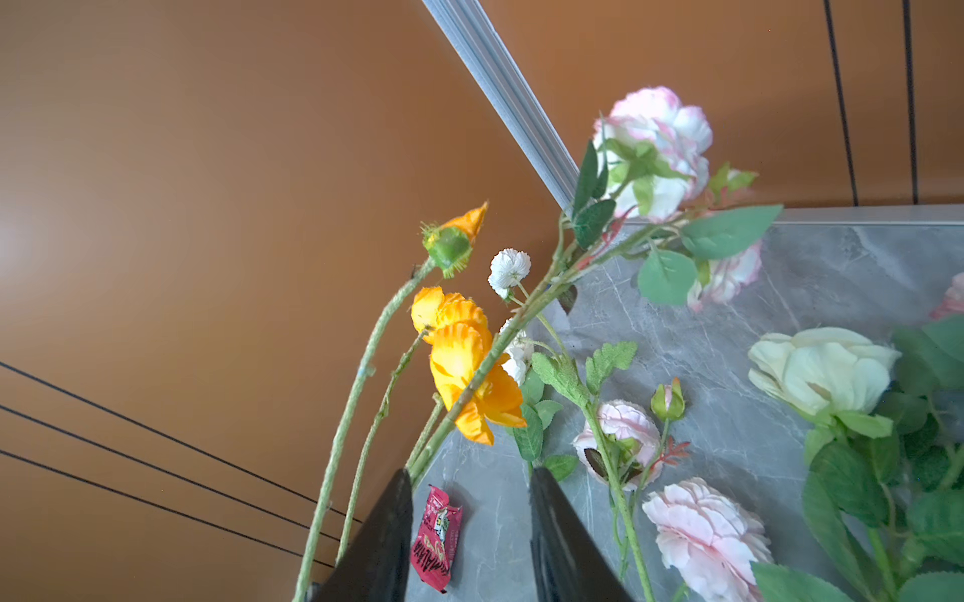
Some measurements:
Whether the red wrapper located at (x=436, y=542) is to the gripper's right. nope
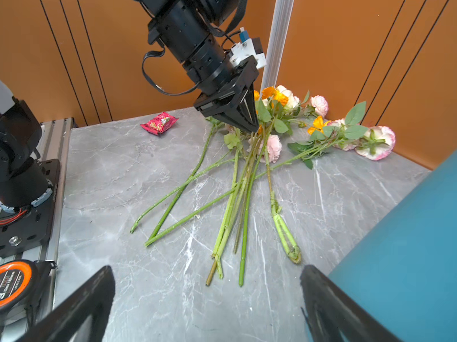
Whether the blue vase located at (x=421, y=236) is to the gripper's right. yep
